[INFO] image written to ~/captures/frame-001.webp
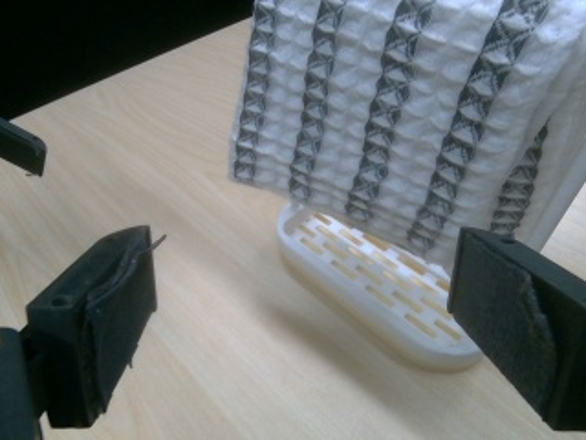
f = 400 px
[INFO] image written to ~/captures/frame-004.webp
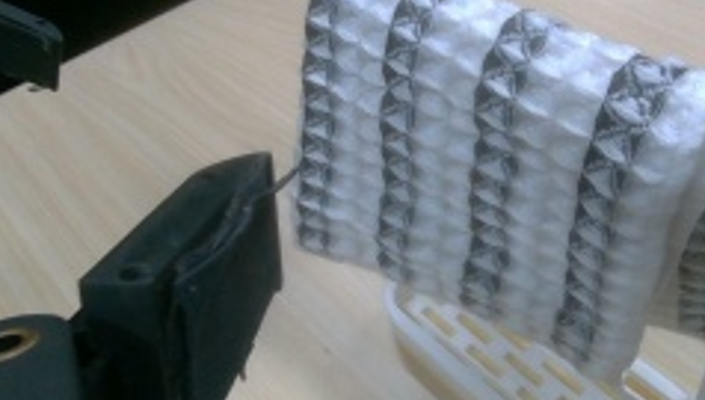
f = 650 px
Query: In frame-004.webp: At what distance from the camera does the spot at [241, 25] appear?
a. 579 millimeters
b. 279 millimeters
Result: a.
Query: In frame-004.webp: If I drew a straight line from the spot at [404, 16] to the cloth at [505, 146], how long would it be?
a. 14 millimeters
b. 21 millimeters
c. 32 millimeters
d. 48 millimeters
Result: d.
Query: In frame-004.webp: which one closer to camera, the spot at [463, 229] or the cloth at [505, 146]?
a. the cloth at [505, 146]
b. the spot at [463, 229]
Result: a.
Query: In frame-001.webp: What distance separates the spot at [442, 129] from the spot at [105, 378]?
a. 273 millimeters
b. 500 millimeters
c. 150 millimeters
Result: c.
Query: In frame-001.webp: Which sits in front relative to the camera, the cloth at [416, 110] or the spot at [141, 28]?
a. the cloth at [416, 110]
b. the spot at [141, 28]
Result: a.
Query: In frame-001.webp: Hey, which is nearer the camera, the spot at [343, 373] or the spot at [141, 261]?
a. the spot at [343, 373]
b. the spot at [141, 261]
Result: b.
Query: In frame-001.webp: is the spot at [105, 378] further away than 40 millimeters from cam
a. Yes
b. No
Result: a.
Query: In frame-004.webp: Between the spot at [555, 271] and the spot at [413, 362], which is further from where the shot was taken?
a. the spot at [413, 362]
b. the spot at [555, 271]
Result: a.
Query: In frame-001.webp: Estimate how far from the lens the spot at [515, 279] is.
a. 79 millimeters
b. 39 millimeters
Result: a.
